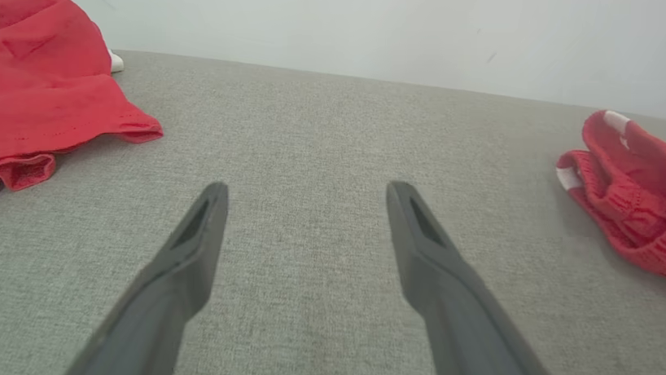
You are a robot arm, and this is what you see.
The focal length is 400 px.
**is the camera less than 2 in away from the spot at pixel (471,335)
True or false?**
False

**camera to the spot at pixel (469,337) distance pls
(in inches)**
Approximately 2.7 in.

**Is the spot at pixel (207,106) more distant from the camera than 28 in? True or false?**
False

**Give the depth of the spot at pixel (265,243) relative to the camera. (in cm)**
Estimated at 21.5 cm.

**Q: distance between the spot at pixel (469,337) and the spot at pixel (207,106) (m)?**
Roughly 0.301 m.

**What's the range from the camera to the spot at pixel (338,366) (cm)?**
About 17.3 cm from the camera.

